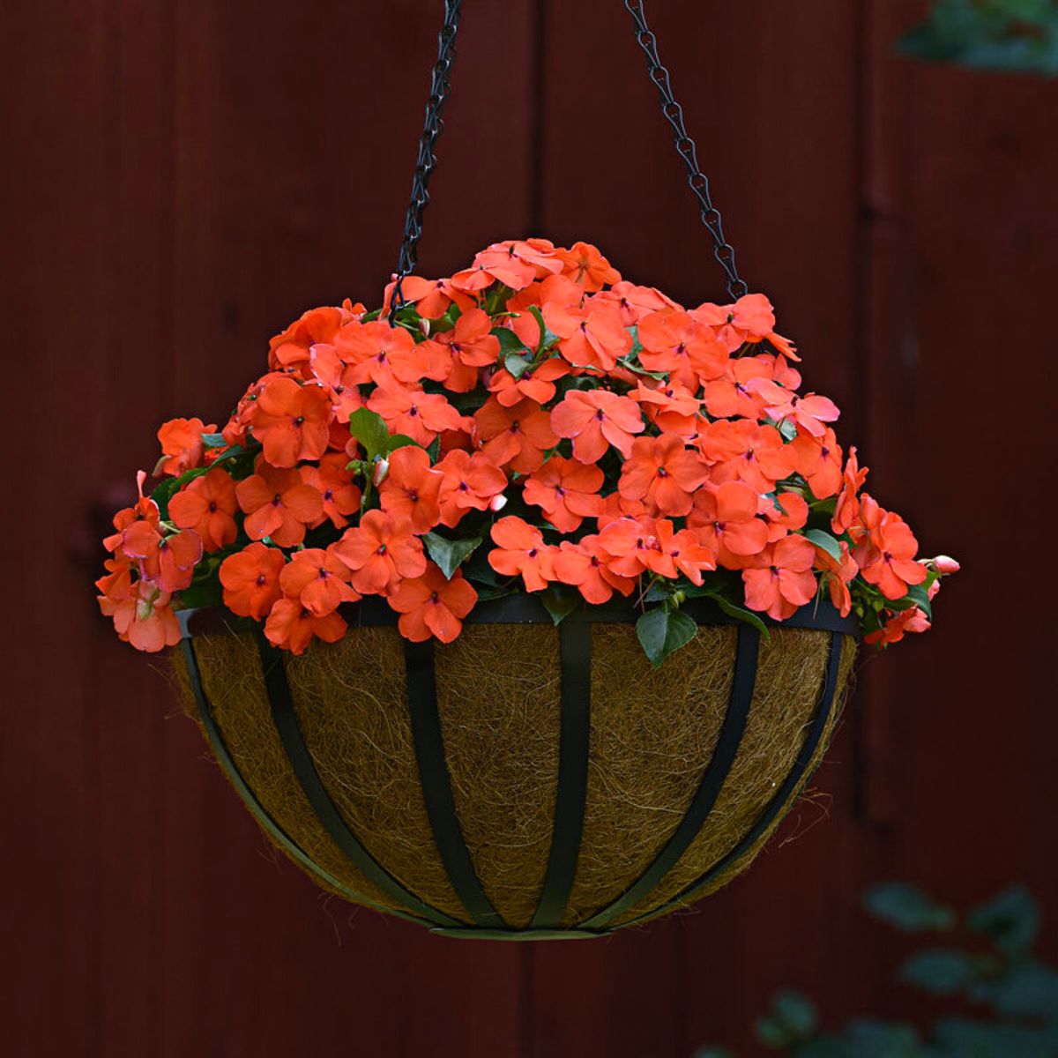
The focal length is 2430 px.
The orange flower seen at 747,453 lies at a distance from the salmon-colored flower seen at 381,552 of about 0.21 metres.
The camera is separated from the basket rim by 1.25 metres.
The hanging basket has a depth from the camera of 1.28 metres.
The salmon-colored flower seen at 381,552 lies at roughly 1.25 metres from the camera.
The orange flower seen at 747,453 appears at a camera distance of 1.30 metres.
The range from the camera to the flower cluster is 1.28 metres.
